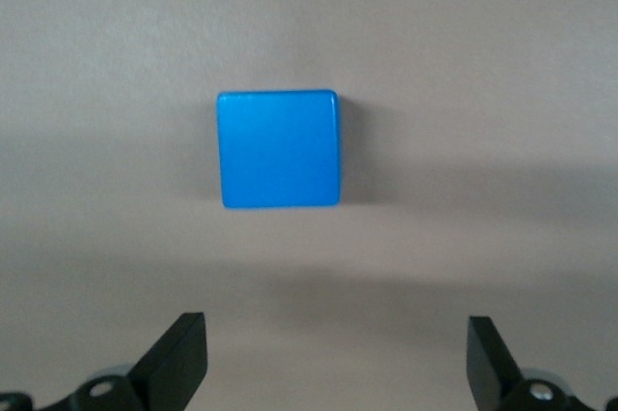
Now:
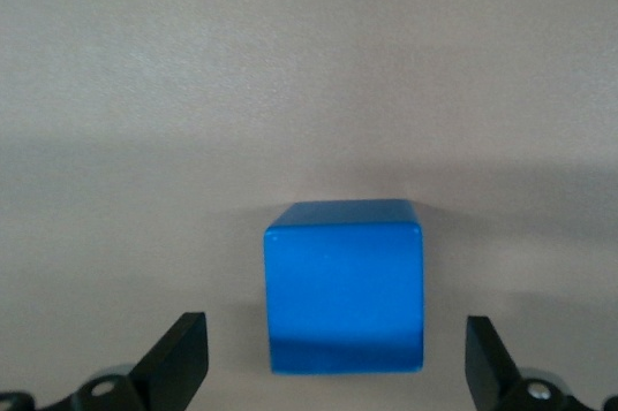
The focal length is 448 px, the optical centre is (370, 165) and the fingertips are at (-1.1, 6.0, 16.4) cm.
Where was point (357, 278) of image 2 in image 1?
[288, 134]
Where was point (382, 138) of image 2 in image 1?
[317, 43]
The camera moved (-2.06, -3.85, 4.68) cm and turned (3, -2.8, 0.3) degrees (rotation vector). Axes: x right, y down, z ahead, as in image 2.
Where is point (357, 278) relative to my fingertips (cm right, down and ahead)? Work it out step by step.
Match in image 1: (288, 134)
Lens distortion: small
With the camera's turn undone = (288, 134) rotated by (-3, 2.8, -0.3) degrees = (311, 158)
Parallax in y = 158 - 278 = -120 px
Pixels from centre = 158 - 165 = -7 px
Depth = (focal length · move down - pixels from centre · move ahead) / parallax = (448 · (-3.85) - (-7) · 4.68) / (-120) = (-1724.8 - (-32.76)) / (-120) = -1692.04 / (-120) = 14.1 cm
Right of the camera = (x - centre x) · depth / focal length = (357 - 370) · 14.1 / 448 = -0.4 cm
Down from the camera = (y - centre y) · depth / focal length = (278 - 165) · 14.1 / 448 = 3.6 cm
From the fingertips = (right, down, depth) - fingertips = (-0.4, 3.6, 14.1) - (-1.1, 6.0, 16.4) = (0.7, -2.4, -2.3) cm
Would the fingertips close on that exact spot? no
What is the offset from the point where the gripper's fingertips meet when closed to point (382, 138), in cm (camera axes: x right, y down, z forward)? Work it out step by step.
Match in image 1: (317, 43)
Lens distortion: small
With the camera's turn undone = (317, 43) rotated by (-3, 2.8, -0.3) degrees = (339, 69)
Parallax in y = 69 - 138 = -69 px
Pixels from centre = 69 - 165 = -96 px
Depth = (focal length · move down - pixels from centre · move ahead) / parallax = (448 · (-3.85) - (-96) · 4.68) / (-69) = (-1724.8 - (-449.28)) / (-69) = -1275.52 / (-69) = 18.5 cm
Right of the camera = (x - centre x) · depth / focal length = (382 - 370) · 18.5 / 448 = 0.5 cm
Down from the camera = (y - centre y) · depth / focal length = (138 - 165) · 18.5 / 448 = -1.1 cm
From the fingertips = (right, down, depth) - fingertips = (0.5, -1.1, 18.5) - (-1.1, 6.0, 16.4) = (1.6, -7.1, 2.1) cm
Would the fingertips close on that exact spot? no
